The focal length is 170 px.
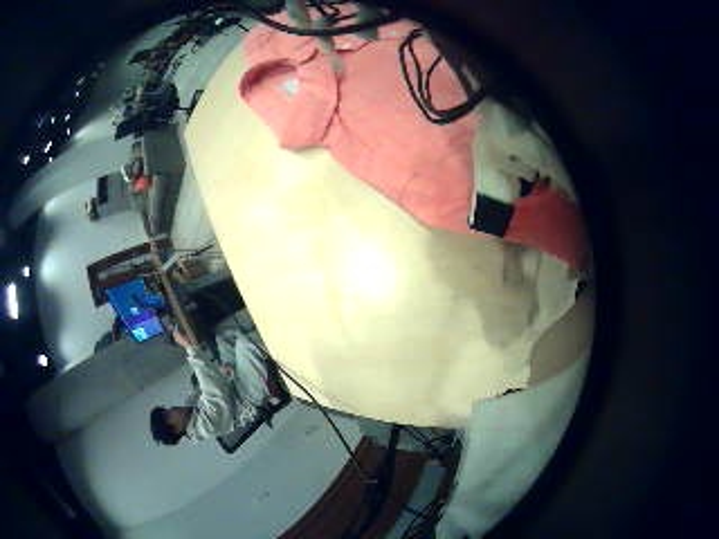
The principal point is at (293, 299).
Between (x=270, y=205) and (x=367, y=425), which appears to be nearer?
(x=270, y=205)

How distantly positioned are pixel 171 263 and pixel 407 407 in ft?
3.664

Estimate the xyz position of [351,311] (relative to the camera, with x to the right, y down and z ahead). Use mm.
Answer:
(69, 15, 193)

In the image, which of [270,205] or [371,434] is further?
[371,434]

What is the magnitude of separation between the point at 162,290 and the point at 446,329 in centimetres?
141.9

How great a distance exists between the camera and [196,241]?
2.319 meters

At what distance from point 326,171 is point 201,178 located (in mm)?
317

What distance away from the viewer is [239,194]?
0.774 feet

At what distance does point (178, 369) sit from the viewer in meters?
1.898

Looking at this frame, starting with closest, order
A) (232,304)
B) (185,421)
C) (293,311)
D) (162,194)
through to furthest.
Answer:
(293,311) < (185,421) < (232,304) < (162,194)

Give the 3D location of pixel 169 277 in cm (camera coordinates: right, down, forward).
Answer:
(-74.3, -12.9, 86.3)

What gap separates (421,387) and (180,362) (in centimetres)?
264.2

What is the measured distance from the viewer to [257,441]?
4.756 feet

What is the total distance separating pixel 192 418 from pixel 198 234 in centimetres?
232.3

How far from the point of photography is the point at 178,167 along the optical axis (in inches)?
72.12

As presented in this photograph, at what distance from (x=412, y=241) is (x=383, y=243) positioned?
0.088 feet

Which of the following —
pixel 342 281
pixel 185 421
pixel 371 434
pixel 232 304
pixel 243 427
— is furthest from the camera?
pixel 232 304

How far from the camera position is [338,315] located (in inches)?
8.24

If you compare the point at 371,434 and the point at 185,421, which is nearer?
the point at 371,434

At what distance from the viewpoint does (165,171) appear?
1.761 metres

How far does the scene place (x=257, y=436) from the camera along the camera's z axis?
1503 millimetres

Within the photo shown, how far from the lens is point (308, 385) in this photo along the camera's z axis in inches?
12.88

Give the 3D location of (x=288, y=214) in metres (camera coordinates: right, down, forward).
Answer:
(-0.006, -0.105, 0.195)
